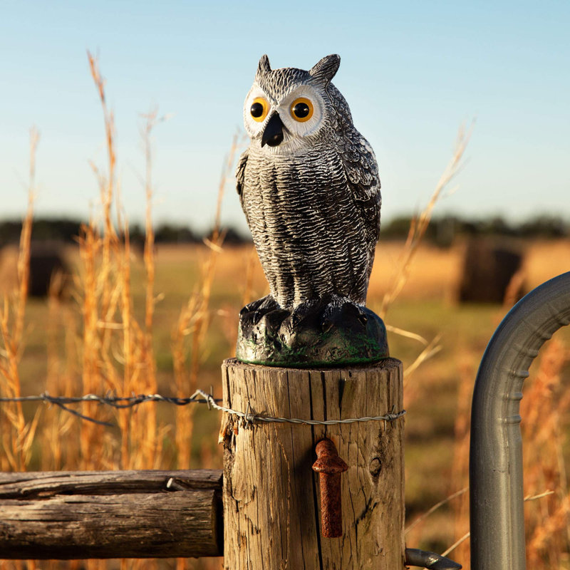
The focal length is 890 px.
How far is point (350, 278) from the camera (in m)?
1.240
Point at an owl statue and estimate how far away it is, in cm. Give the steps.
Pixel: (308, 221)
Edges: (300, 70), (317, 365)
Size in pixels = √((317 - 300)² + (365 - 70)²) = 295 px
Physical size ≈ 39.8 cm
Distance = focal length · physical size / size in pixels = 890 · 39.8 / 295 = 120.1 cm
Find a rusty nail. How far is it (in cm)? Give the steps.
Pixel: (330, 487)
Edges: (326, 438), (333, 538)
Size in pixels = √((333 - 326)² + (538 - 438)²) = 100 px
Physical size ≈ 12.0 cm
Distance = focal length · physical size / size in pixels = 890 · 12.0 / 100 = 106.8 cm
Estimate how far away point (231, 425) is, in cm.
115.3
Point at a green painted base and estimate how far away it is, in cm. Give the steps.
Pixel: (310, 333)
Edges: (239, 333), (385, 335)
Size in pixels = √((385 - 239)² + (335 - 333)²) = 146 px
Physical size ≈ 19.1 cm
Distance = focal length · physical size / size in pixels = 890 · 19.1 / 146 = 116.4 cm
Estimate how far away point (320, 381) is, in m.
1.096
